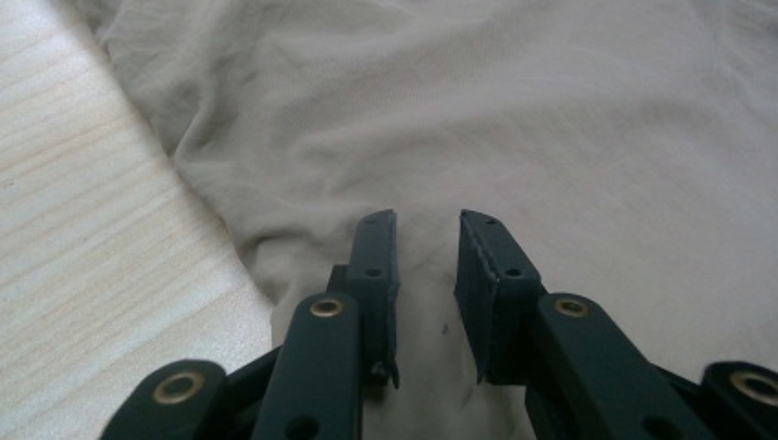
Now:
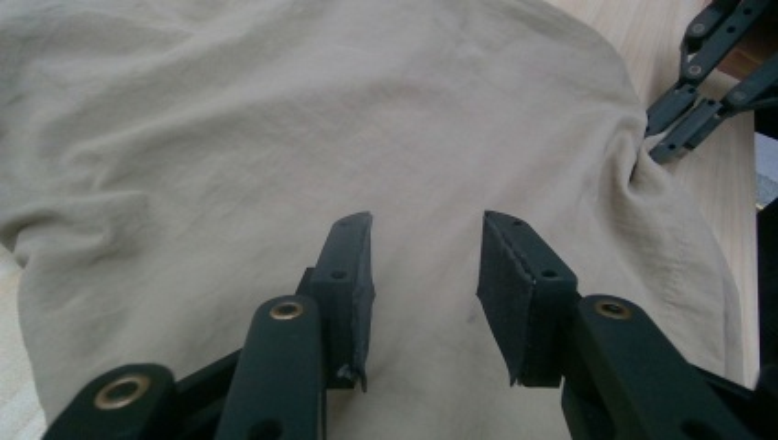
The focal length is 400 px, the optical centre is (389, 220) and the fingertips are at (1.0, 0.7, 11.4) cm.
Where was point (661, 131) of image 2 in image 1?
out of view
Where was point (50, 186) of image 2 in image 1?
[284, 186]
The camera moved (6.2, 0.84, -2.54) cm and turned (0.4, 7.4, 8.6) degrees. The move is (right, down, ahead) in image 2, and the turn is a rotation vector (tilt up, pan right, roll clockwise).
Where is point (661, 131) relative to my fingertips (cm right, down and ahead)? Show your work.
In image 1: out of view, so can't triangulate
Depth by eye ≈ 22.4 cm
Right of the camera ≈ 15.4 cm
Down from the camera ≈ -5.1 cm
From the fingertips = (right, down, depth) − fingertips = (15.4, -5.1, 22.4) − (1.0, 0.7, 11.4) = (14.4, -5.8, 11.0) cm
Between the fingers? no
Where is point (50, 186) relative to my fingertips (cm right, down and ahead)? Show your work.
In image 1: (284, 186)
Lens distortion: small
Corrected for the turn = (284, 186) rotated by (-0.4, -7.4, -8.6) degrees = (223, 208)
Disparity in x = 223 − 50 = 173 px
Pixels from centre = 223 − 389 = -166 px
Depth = (focal length × move right − pixels from centre × move ahead) ÷ disparity = (400 × 6.2 − (-166) × (-2.54)) ÷ 173 = (2480 − 421.64) ÷ 173 = 2058.36 ÷ 173 = 11.9 cm
Right of the camera = (x − centre x) × depth ÷ focal length = (50 − 389) × 11.9 ÷ 400 = -10.1 cm
Down from the camera = (y − centre y) × depth ÷ focal length = (186 − 220) × 11.9 ÷ 400 = -1.0 cm
From the fingertips = (right, down, depth) − fingertips = (-10.1, -1.0, 11.9) − (1.0, 0.7, 11.4) = (-11.1, -1.7, 0.5) cm
Between the fingers? no
